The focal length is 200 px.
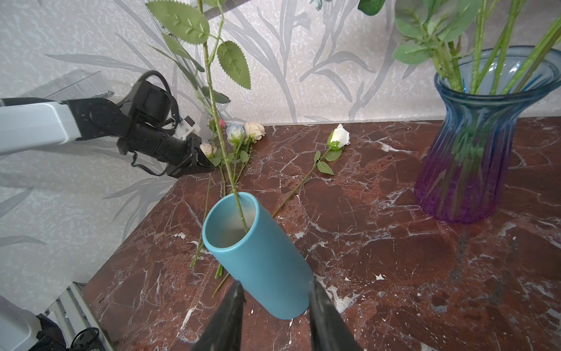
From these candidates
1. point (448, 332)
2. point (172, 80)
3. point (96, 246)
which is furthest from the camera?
point (172, 80)

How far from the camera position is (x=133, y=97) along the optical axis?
370 mm

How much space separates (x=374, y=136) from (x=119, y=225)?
85.1 cm

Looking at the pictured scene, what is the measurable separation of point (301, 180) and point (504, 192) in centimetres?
36.1

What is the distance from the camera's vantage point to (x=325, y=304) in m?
0.076

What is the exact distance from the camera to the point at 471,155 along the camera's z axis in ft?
0.830

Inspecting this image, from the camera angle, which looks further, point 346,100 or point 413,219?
point 346,100

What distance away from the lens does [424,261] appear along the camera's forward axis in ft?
1.019

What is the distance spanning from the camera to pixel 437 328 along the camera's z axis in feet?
0.850

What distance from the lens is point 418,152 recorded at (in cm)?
44.4

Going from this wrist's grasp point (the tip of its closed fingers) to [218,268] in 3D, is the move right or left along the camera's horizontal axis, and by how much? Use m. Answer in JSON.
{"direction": "left", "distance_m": 0.116}

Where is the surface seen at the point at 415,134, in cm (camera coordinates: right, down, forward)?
(34.8, -9.7, 48.1)

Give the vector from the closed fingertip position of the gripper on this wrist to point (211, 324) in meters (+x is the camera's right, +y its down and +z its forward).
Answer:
(-0.020, -0.003, -0.027)

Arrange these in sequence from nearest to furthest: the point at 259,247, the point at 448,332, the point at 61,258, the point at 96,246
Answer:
the point at 259,247
the point at 448,332
the point at 61,258
the point at 96,246

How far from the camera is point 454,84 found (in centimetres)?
23.2

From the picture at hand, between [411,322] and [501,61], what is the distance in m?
0.318

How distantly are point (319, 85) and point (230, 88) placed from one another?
1.208 ft

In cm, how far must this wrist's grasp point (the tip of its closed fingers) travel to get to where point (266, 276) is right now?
14.8

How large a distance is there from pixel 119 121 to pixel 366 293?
49.2 centimetres

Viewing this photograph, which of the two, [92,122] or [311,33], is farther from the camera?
[311,33]

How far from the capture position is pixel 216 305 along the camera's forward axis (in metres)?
0.386

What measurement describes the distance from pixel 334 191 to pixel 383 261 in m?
0.170

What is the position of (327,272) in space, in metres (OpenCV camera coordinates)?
(0.097, 0.160, 0.352)

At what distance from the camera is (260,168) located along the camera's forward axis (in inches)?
24.38

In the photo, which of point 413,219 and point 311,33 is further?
point 311,33

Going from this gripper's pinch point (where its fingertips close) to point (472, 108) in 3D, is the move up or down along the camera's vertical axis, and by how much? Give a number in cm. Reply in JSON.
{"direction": "up", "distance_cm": 11.9}

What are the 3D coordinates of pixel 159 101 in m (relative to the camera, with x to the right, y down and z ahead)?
(-0.231, -0.142, 0.401)
